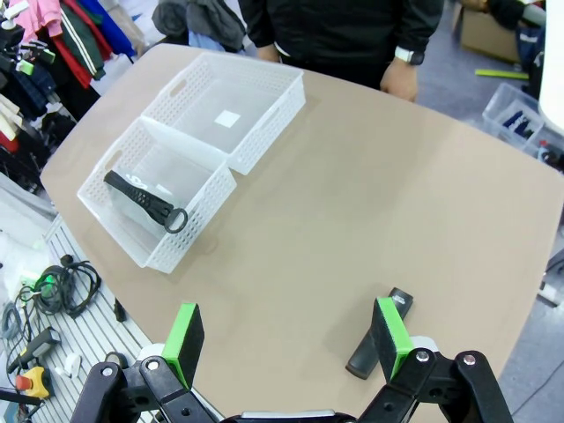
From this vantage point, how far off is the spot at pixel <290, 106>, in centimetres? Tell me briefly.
From the viewpoint of this photo, the spot at pixel <290, 106> is 55.2 centimetres away.

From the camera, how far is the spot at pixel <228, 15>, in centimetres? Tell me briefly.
Seen from the camera, the spot at pixel <228, 15> lies at a depth of 189.5 centimetres.

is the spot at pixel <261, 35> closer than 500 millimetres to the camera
No.

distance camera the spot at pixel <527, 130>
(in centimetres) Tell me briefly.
The spot at pixel <527, 130> appears at a camera distance of 133.3 centimetres.

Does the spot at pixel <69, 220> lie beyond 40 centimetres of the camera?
Yes.

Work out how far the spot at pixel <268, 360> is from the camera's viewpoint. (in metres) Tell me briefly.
The camera sees the spot at pixel <268, 360> at a depth of 0.407 metres.

